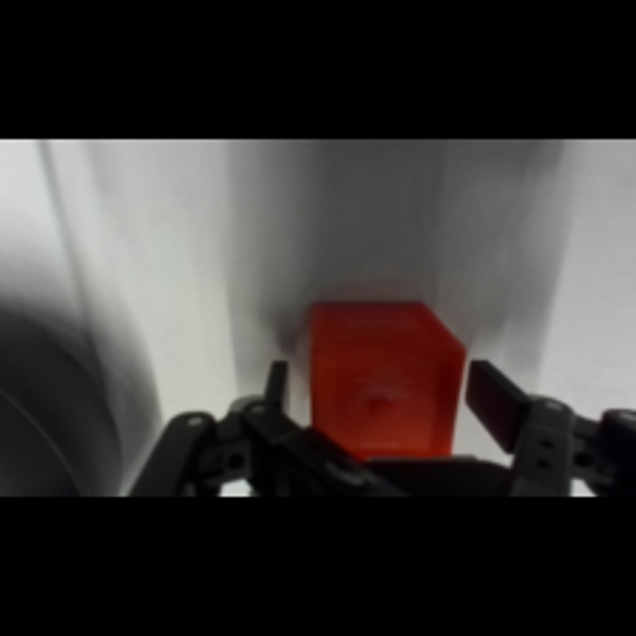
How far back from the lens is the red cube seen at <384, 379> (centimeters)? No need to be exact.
12
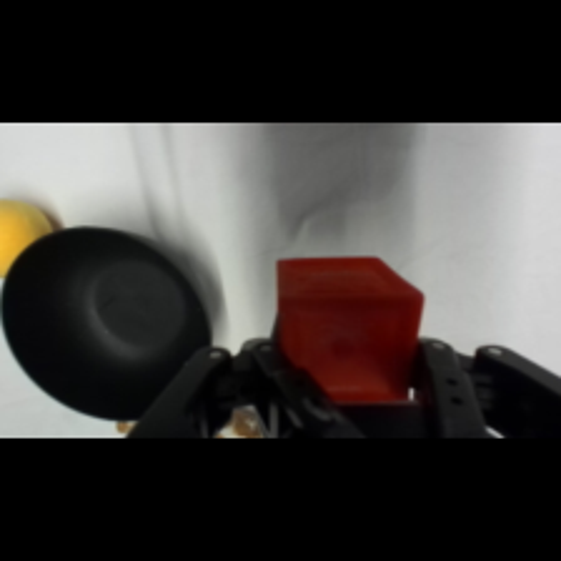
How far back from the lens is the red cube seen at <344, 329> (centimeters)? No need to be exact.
12
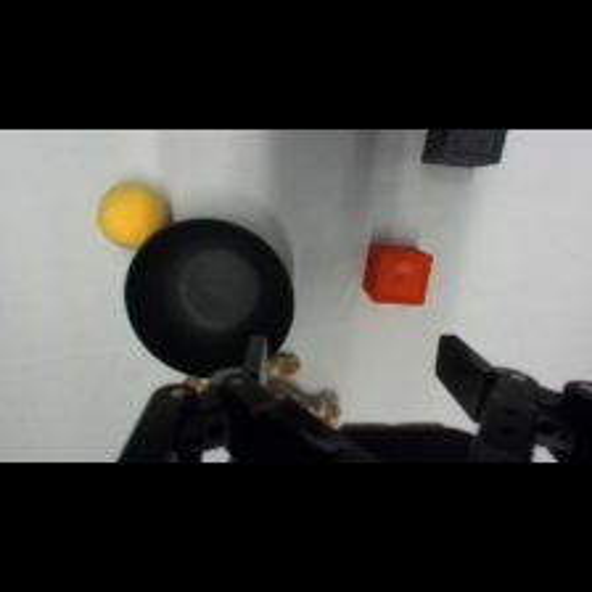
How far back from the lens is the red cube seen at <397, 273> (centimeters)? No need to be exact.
33
